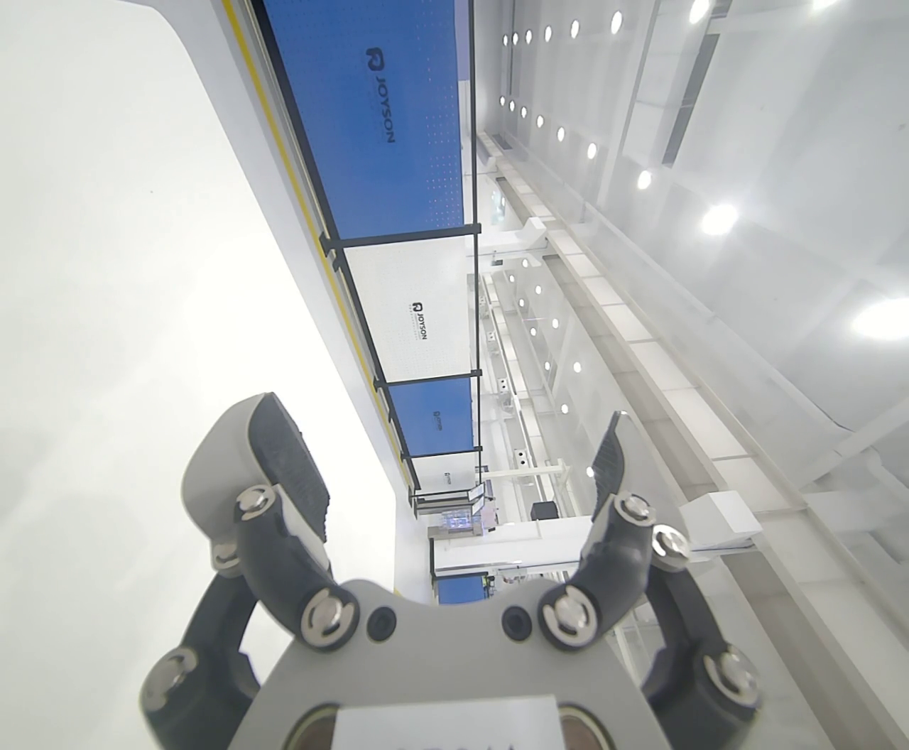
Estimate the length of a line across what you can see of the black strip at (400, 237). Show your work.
Real size ~ 85.4 cm
Edge pixels: (330, 246), (480, 228)
Size in pixels = sqrt((480 - 330)**2 + (246 - 228)**2) = 151 px
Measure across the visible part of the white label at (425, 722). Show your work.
Real size ~ 3.3 cm
Edge pixels: (336, 722), (559, 722)
Size in pixels = 559 - 336 = 223 px
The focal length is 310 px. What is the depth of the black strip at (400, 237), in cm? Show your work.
Depth = focal length * real size / size in pixels = 310 * 85.4 / 151 = 175.3 cm
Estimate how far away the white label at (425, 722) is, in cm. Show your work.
Depth = focal length * real size / size in pixels = 310 * 3.3 / 223 = 4.6 cm
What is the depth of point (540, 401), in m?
5.614
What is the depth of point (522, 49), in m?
6.122
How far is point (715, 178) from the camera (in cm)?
311.4
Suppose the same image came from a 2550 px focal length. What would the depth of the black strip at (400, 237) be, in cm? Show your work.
Depth = focal length * real size / size in pixels = 2550 * 85.4 / 151 = 1442.2 cm
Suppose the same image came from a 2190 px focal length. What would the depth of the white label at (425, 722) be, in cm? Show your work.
Depth = focal length * real size / size in pixels = 2190 * 3.3 / 223 = 32.4 cm
